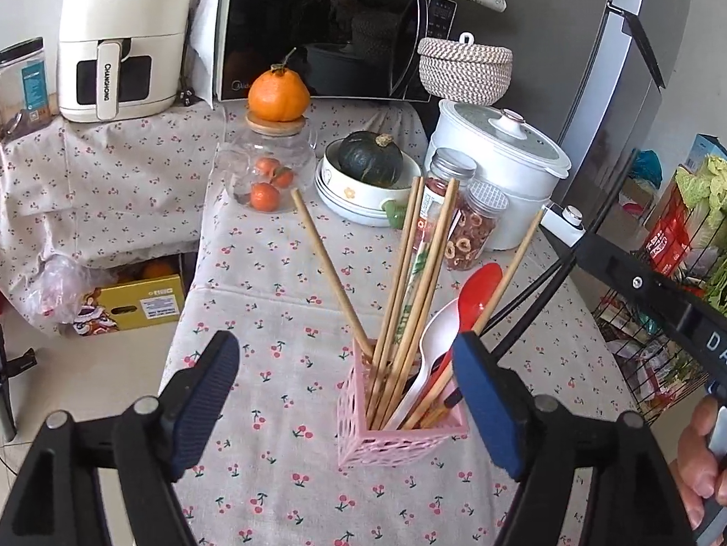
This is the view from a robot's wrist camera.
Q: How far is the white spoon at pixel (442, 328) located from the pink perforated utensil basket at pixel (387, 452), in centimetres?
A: 10.4 centimetres
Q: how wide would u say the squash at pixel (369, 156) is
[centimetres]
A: 9.5 centimetres
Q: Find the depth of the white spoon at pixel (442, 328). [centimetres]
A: 22.7 centimetres
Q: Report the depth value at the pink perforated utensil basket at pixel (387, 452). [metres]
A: 0.220 metres
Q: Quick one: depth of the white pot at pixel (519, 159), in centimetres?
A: 39.1 centimetres
